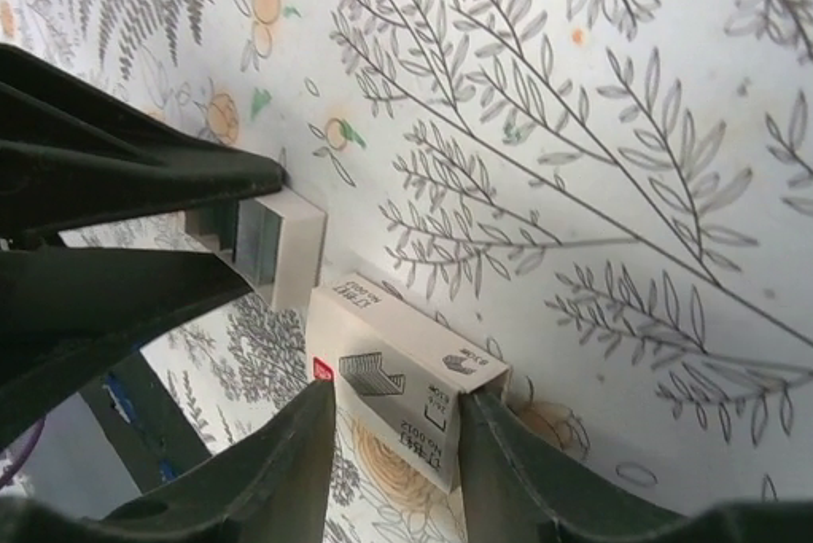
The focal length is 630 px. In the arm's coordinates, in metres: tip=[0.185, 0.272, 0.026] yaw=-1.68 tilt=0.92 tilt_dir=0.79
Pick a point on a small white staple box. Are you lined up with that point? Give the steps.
Small white staple box: pixel (398, 368)
Going straight down, the gripper lands at: (395, 393)
Error right in the image ≈ 0.002 m
Error up in the image ≈ 0.008 m
Image right, in the arm's axes = (cos(yaw), sin(yaw)) = (cos(-1.68), sin(-1.68)) = (-0.109, -0.994)
Image up, in the arm's axes = (-sin(yaw), cos(yaw)) = (0.994, -0.109)
Move = error right × image right + error up × image up = 0.002 × (-0.109, -0.994) + 0.008 × (0.994, -0.109) = (0.008, -0.003) m
New position = tip + move = (0.185, 0.272) + (0.008, -0.003) = (0.193, 0.269) m
Length of the move = √(0.008² + (-0.003)²) = 0.009 m
Lined up (within 0.02 m)? 0.009 < 0.02, so yes
